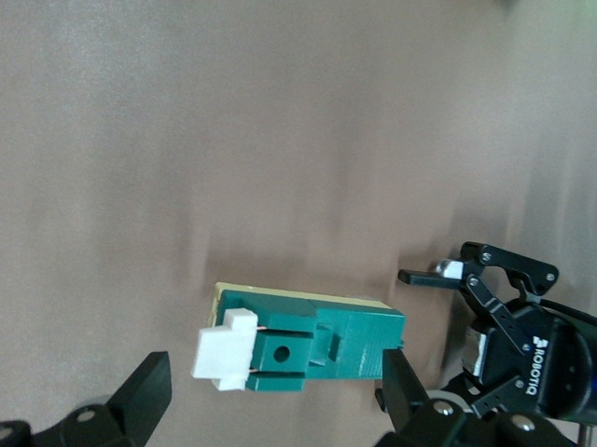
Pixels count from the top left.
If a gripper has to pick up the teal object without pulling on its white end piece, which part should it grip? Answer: the teal body
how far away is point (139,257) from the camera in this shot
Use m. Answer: Around 0.193 m.
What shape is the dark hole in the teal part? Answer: round
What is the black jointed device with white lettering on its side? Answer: a robotic gripper
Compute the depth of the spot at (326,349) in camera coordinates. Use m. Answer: Around 0.207 m.
